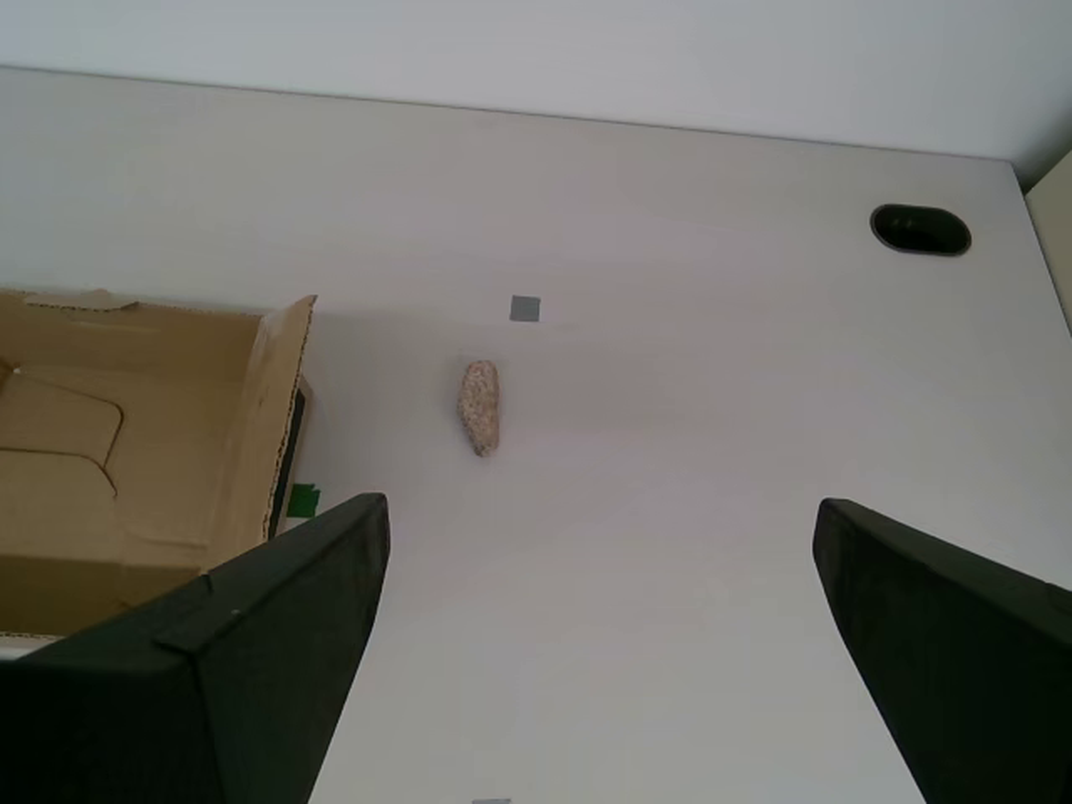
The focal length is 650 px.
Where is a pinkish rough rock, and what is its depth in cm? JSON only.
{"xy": [478, 401], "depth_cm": 48.3}
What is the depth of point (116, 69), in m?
0.628
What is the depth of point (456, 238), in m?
0.584
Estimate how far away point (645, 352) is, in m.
0.547
